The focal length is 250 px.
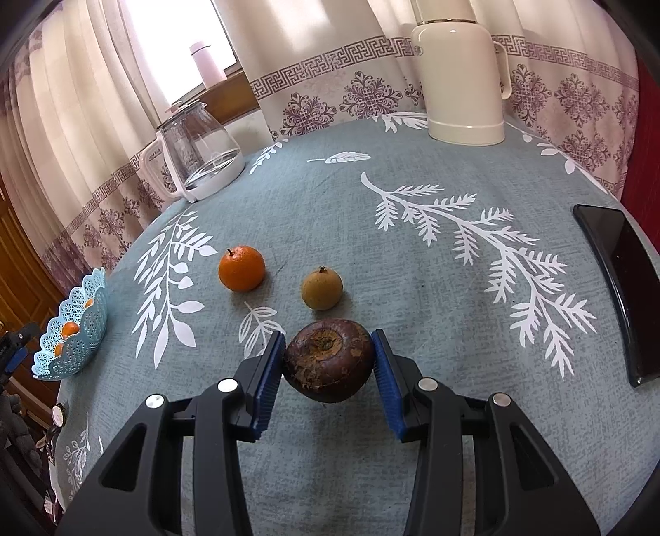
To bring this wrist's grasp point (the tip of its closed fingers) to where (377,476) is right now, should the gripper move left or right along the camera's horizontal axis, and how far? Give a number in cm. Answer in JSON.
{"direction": "right", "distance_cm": 2.2}

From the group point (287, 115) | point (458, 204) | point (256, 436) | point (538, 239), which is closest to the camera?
point (256, 436)

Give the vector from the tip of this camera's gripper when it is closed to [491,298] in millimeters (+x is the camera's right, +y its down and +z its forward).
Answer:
(99, -20, 3)

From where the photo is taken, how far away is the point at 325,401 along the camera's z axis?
10.0cm

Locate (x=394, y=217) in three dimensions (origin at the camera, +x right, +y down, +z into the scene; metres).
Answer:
(0.057, -0.047, 0.212)

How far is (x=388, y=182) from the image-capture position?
0.253m

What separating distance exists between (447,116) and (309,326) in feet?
1.098

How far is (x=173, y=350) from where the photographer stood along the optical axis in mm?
188

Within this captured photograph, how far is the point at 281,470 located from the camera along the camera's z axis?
101 mm

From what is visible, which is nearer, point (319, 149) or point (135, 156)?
point (319, 149)

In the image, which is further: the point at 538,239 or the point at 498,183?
the point at 498,183

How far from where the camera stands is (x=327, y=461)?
0.100 meters

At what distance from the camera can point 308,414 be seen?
0.123 m

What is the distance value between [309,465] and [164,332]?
190 millimetres

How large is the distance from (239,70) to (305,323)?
0.753 meters

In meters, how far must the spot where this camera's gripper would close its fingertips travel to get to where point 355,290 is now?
0.054

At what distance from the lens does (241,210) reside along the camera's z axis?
1.062 feet

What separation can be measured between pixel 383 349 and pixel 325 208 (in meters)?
0.189

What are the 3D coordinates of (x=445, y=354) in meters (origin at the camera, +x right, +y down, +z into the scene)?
(0.063, 0.044, 0.122)

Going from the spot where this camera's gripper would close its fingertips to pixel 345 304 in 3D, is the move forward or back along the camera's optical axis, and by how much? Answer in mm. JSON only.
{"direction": "forward", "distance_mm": 39}

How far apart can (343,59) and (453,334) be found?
1.898 ft

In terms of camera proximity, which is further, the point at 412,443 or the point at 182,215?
the point at 182,215

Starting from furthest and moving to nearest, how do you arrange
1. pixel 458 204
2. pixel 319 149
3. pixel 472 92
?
pixel 319 149
pixel 472 92
pixel 458 204

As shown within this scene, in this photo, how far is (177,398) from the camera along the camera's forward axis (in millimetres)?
150

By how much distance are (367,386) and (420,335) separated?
42mm

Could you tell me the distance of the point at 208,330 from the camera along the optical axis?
0.633 feet

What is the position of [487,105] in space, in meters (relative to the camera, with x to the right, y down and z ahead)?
(0.214, -0.223, 0.236)
